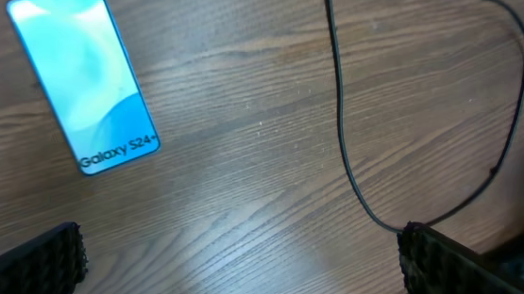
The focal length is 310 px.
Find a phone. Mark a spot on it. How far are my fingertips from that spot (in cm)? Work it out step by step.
Where the fingertips would meet: at (230, 239), depth ≈ 9.5 cm
Phone: at (63, 21), depth ≈ 25.2 cm
Ahead = object depth - fingertip depth = 25.2 - 9.5 = 15.7 cm
Right of the fingertips ≈ -13.9 cm
Down from the fingertips ≈ -12.5 cm
Distance = √(ahead² + right² + down²) = √(15.7² + (-13.9)² + (-12.5)²) = 24.4 cm
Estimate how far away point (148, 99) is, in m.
0.287
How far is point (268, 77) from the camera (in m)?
0.315
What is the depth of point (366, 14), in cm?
33.5
